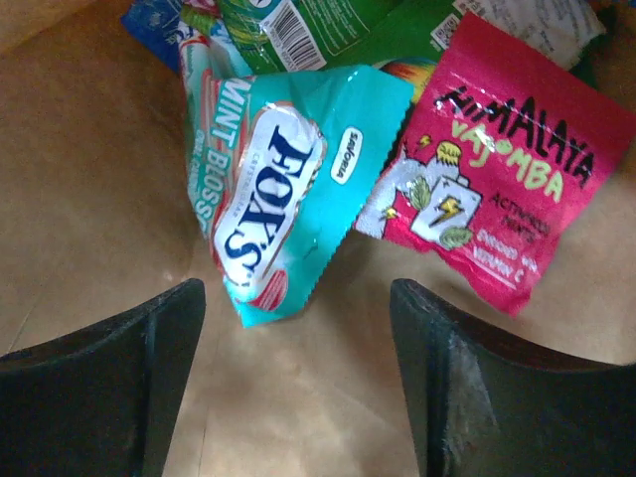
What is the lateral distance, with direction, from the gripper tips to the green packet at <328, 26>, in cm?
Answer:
1.5 cm right
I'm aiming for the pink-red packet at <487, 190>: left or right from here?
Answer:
Right
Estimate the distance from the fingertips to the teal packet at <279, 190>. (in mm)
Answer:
45 mm
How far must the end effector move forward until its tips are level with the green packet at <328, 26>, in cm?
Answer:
11.1 cm
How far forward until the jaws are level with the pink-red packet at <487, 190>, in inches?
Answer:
1.5 in
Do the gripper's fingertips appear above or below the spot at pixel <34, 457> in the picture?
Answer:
Above
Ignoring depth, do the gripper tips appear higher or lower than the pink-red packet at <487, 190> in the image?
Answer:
Lower
